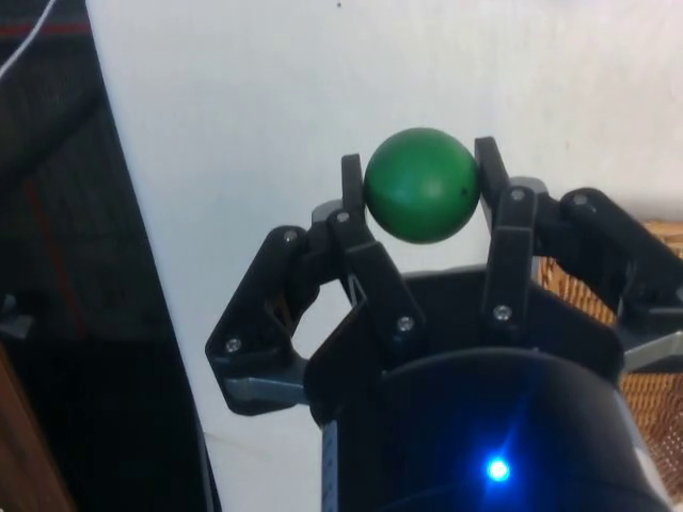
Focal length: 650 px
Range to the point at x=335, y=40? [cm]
43.4cm
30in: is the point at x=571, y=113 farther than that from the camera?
Nope
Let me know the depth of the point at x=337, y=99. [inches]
18.0in
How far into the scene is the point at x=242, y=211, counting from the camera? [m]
0.515m
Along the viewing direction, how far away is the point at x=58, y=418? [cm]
174.8cm
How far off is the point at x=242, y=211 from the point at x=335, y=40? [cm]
15.4cm
